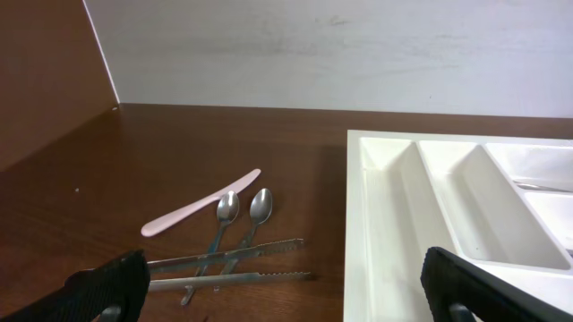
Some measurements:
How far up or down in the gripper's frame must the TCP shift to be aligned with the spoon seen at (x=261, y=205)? down: 0.129 metres
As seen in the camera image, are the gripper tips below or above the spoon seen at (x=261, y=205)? below
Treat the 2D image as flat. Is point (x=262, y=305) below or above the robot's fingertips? below
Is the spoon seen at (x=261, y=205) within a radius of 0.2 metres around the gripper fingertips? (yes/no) no
